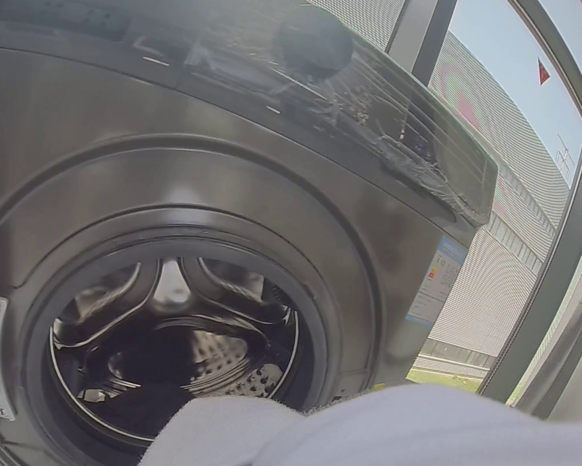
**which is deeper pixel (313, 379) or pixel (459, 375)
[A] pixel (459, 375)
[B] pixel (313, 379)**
[A]

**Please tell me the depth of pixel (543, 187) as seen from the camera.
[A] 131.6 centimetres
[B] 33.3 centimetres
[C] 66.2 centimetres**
[A]

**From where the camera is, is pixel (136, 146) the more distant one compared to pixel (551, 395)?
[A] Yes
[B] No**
[B]

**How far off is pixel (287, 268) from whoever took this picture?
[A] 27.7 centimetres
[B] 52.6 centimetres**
[A]

